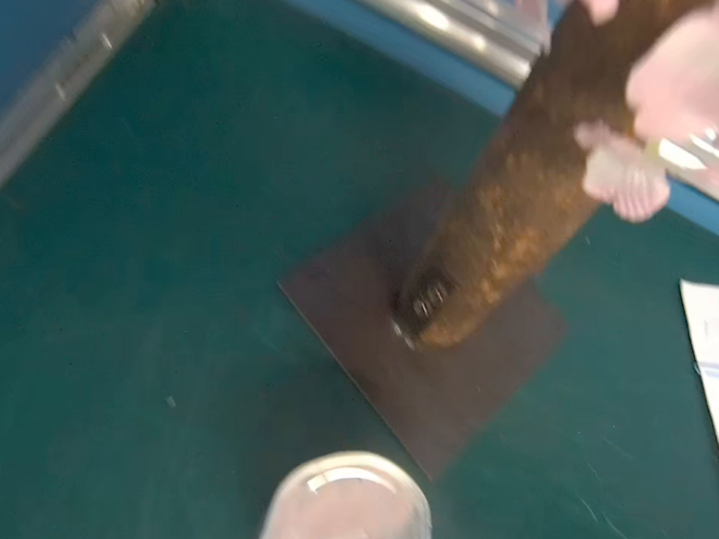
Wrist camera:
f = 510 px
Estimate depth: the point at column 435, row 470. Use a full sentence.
Relative to the camera, the point at column 435, row 470 sits at a depth of 28.6cm.
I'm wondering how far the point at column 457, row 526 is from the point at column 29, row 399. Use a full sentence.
The distance separating the point at column 29, row 399 and the point at column 457, row 526 is roughly 23.0cm.
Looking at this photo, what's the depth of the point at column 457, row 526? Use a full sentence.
Along the camera's viewing axis, the point at column 457, row 526 is 27.7cm out.
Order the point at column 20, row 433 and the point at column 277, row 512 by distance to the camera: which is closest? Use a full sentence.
Depth-wise, of the point at column 20, row 433 and the point at column 277, row 512, the nearer is the point at column 277, row 512.
